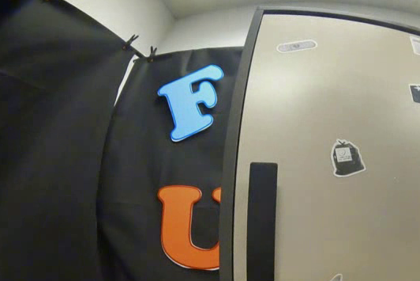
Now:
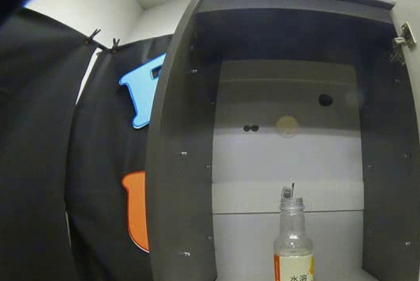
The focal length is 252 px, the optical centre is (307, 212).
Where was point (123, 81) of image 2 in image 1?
[162, 91]
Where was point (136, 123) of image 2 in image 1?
[174, 136]
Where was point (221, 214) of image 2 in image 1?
hidden
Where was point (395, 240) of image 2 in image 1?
out of view
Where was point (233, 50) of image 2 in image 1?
hidden
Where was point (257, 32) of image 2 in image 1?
hidden
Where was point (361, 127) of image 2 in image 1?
hidden
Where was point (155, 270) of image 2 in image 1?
out of view
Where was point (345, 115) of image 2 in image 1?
hidden
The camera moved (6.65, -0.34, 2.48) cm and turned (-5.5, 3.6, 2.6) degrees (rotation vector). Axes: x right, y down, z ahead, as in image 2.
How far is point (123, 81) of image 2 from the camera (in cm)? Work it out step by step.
Match in image 1: (162, 91)
Lens distortion: too large to triangulate
Depth ≈ 63.6 cm
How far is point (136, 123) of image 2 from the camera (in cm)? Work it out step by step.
Match in image 1: (174, 136)
Lens distortion: too large to triangulate
Depth ≈ 66.0 cm
